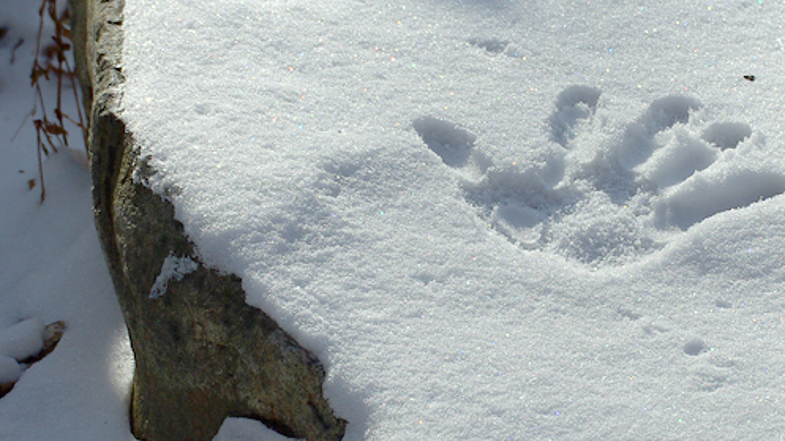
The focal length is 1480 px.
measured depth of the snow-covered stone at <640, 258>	690 mm
